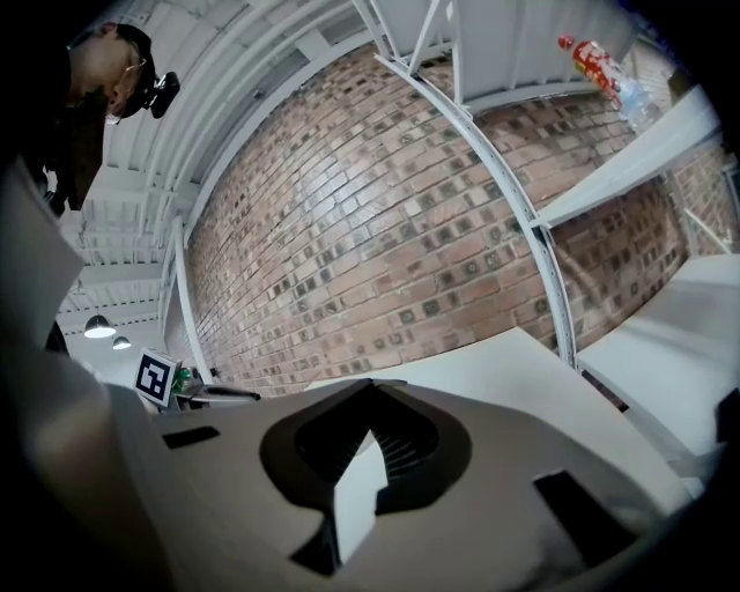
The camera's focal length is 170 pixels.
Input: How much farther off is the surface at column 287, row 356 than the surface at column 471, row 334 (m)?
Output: 0.314 m
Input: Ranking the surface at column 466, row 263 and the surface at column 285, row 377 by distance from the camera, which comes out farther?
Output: The surface at column 285, row 377
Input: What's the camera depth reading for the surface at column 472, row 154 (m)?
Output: 0.407 m
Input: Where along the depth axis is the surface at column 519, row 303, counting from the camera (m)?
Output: 0.411 m
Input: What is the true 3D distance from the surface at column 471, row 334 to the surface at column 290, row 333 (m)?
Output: 0.732 m
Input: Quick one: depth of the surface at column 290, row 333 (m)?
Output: 0.758 m
